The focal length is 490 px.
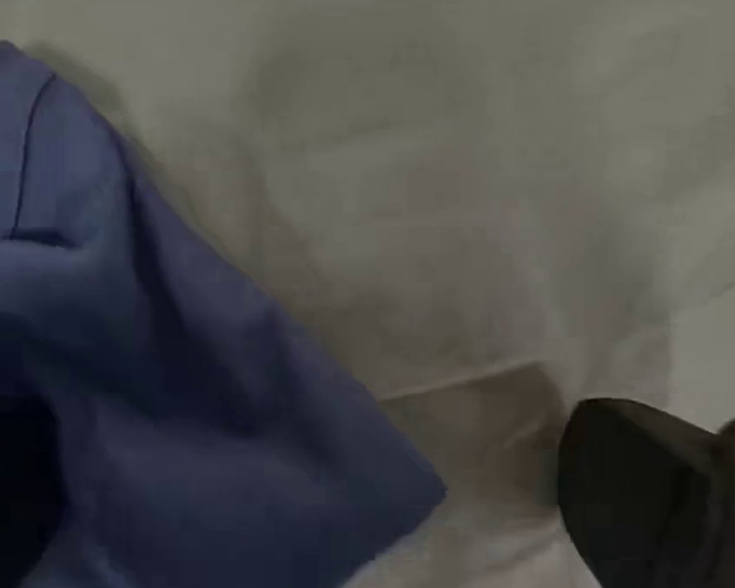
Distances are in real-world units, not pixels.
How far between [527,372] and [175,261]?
7.2 centimetres

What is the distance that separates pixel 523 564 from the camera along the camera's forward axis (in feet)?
0.30

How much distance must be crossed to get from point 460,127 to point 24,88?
0.10 meters

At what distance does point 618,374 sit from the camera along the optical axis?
0.10 metres

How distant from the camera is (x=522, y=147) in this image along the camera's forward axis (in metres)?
0.10

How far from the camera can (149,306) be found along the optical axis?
85 millimetres

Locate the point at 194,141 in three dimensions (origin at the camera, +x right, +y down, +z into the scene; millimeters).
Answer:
(-36, -31, 95)

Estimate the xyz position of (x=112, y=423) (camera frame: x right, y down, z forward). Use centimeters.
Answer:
(-4.5, 2.6, 8.2)

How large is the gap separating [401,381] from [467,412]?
1.5 centimetres

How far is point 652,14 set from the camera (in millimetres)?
114

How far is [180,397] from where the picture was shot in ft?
0.28

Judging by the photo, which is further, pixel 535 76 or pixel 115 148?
pixel 535 76

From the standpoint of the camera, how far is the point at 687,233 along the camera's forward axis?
10.6 cm

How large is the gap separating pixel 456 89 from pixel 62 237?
90 mm

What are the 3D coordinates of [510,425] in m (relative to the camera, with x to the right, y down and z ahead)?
(0.029, 0.027, 0.097)

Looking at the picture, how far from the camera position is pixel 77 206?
3.23 inches

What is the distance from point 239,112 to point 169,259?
0.04 metres

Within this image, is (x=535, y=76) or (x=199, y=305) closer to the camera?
(x=199, y=305)

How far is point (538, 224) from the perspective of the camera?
0.10 m

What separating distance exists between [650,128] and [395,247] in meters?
0.07
